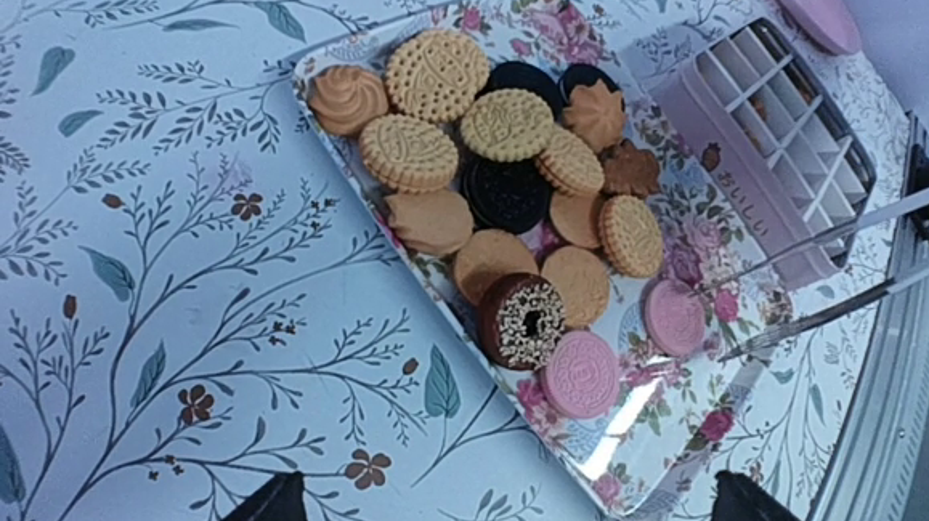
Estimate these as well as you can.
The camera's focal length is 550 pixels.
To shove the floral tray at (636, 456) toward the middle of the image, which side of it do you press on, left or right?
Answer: right
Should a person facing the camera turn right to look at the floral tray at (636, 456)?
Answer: no
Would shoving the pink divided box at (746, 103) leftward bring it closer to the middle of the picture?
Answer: yes
